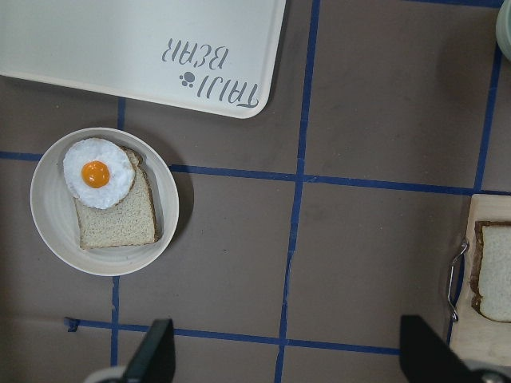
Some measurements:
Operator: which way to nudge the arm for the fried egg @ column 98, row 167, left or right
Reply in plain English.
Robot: The fried egg @ column 98, row 167 lies to the gripper's left.
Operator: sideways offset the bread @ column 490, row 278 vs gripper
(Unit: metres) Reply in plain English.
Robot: Seen from the wrist camera, the bread @ column 490, row 278 is offset from the fingertips by 0.295 metres to the right.
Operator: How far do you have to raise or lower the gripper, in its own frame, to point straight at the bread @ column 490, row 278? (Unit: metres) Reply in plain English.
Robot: For the arm to point straight at the bread @ column 490, row 278, its up/down shift in the gripper's frame is 0.087 metres down.
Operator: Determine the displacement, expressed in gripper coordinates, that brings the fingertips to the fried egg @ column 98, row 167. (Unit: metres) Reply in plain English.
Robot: The TCP reaches the fried egg @ column 98, row 167 after a tool-frame translation of 0.217 metres to the left, 0.059 metres up and 0.322 metres forward.
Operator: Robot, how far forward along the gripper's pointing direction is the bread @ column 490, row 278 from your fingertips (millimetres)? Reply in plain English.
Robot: The forward offset of the bread @ column 490, row 278 from the gripper's fingertips along the gripper's pointing direction is 318 millimetres.
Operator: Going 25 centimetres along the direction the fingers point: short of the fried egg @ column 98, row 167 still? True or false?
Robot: True.
